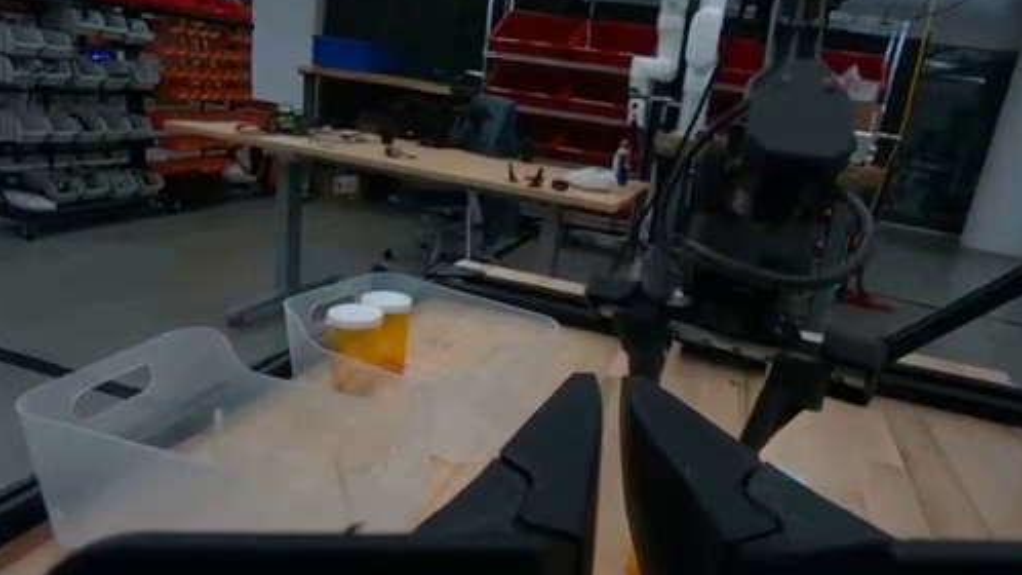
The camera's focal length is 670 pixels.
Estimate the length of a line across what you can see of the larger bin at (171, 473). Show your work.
Real size: about 22.1 cm
Edge pixels: (27, 443), (394, 424)
Size in the image = sqrt((394 - 27)^2 + (443 - 424)^2) = 367 px
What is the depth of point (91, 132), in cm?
358.3
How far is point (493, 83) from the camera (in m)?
4.086
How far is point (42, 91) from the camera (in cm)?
342.2
